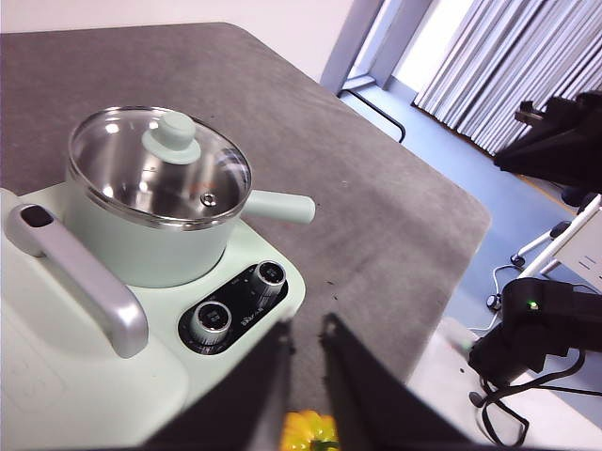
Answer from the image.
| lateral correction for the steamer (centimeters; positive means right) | -12.5 |
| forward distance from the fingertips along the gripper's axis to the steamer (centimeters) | 21.1 |
